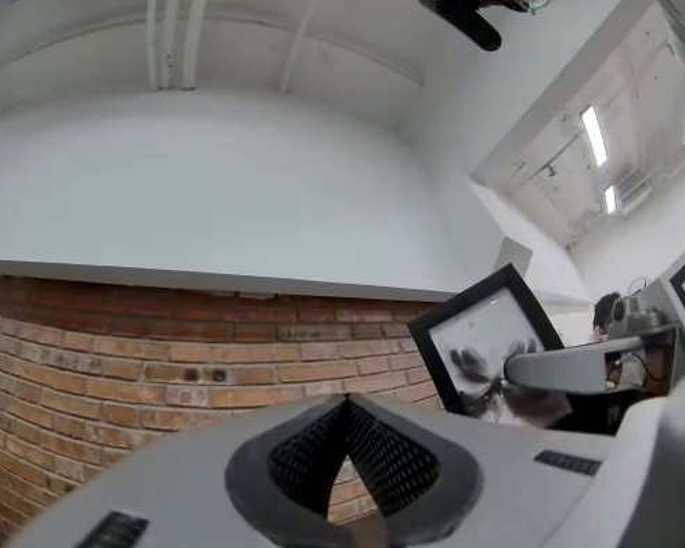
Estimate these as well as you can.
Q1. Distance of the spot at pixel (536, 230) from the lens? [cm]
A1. about 244.0 cm

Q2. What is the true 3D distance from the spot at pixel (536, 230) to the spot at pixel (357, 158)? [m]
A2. about 3.124 m

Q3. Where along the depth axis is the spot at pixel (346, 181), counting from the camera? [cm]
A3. about 90.5 cm

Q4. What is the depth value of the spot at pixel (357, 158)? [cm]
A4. about 108.6 cm

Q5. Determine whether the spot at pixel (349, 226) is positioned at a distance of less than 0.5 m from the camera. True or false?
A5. false

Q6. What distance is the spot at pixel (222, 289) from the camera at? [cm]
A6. about 53.3 cm

